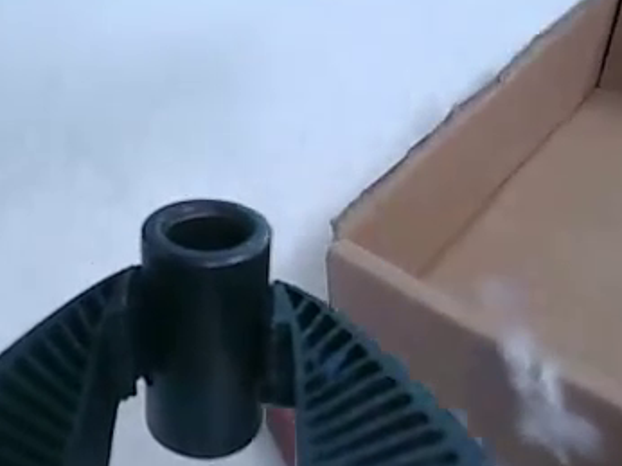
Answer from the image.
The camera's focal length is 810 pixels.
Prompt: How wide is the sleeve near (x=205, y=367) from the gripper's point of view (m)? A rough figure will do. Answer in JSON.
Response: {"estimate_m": 0.02}

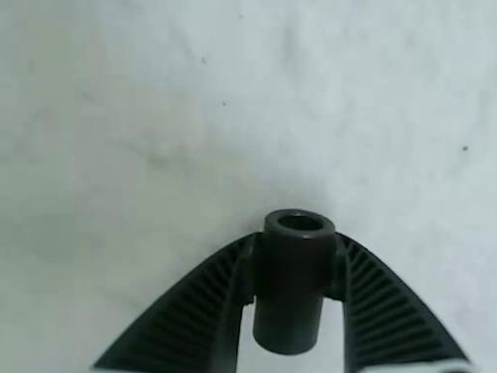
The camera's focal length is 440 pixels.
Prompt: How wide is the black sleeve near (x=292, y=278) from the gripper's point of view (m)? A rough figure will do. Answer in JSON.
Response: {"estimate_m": 0.02}

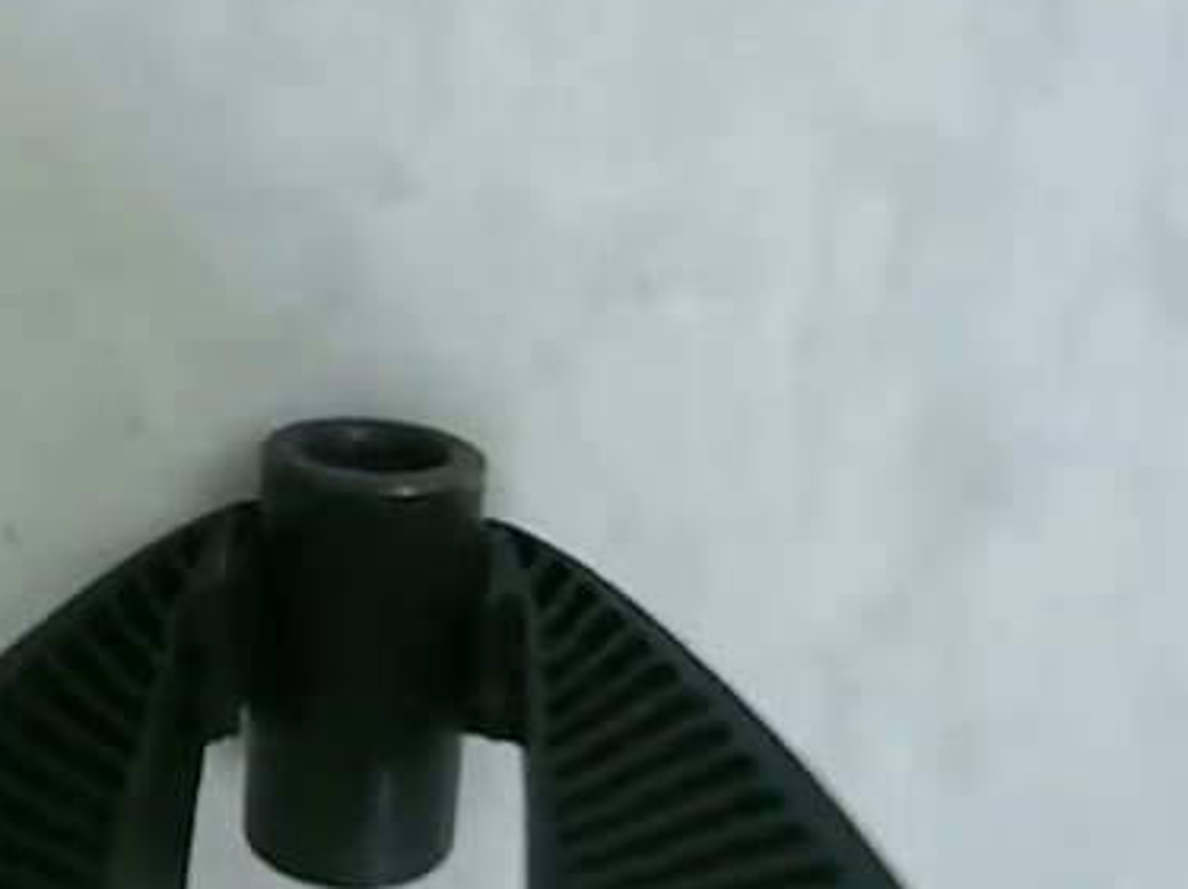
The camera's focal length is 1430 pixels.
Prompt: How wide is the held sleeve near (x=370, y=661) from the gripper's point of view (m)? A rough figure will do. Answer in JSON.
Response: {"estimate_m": 0.02}

